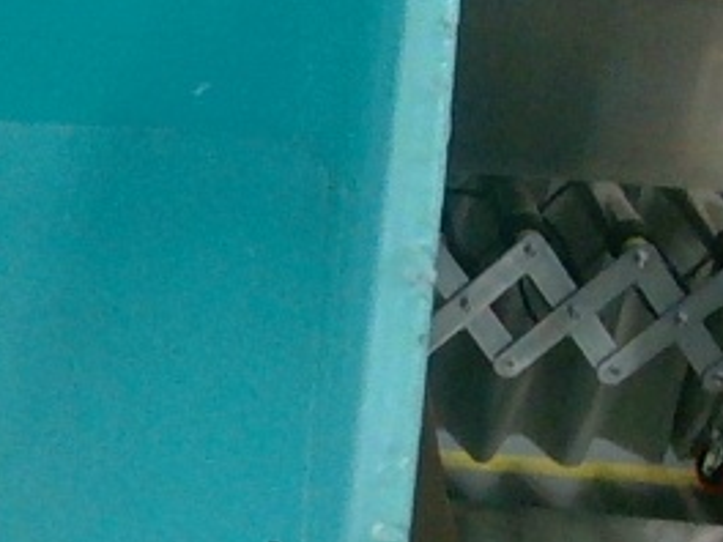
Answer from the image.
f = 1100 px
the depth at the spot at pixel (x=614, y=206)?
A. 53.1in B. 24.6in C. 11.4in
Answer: A. 53.1in
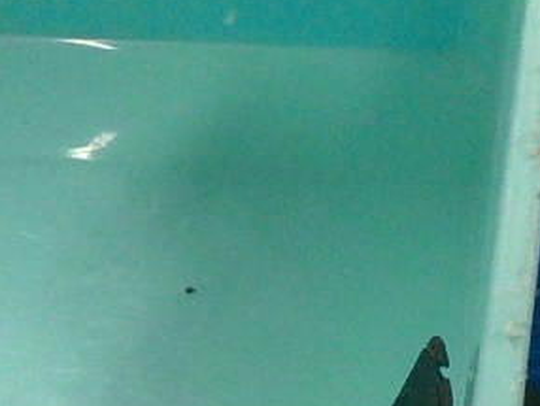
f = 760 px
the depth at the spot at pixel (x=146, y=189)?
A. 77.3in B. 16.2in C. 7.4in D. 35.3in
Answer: C. 7.4in
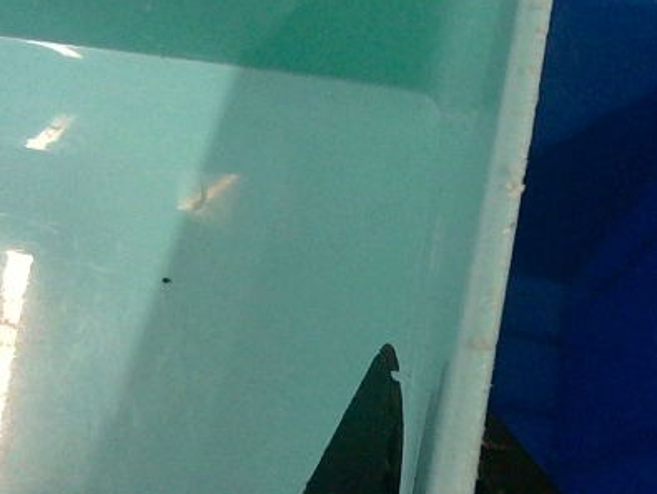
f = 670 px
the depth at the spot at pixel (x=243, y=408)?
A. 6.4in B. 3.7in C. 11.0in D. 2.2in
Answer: A. 6.4in
